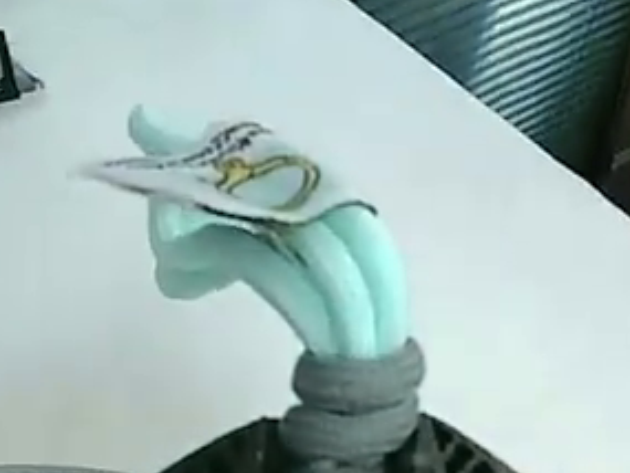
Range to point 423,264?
53.5 cm.
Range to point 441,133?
60.4 cm.
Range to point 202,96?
61.6 cm.
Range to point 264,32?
66.1 cm.
